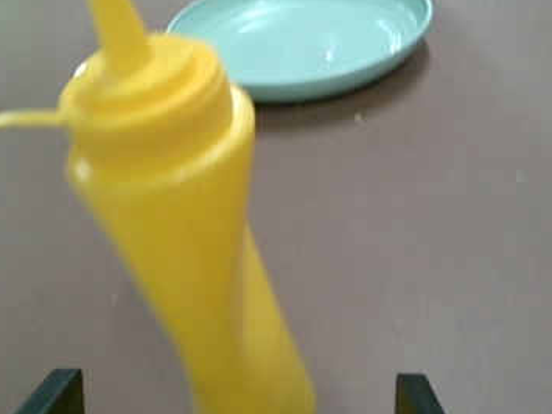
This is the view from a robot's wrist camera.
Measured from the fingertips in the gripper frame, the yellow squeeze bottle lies 0.014 meters to the left, 0.073 meters up and 0.035 meters back.
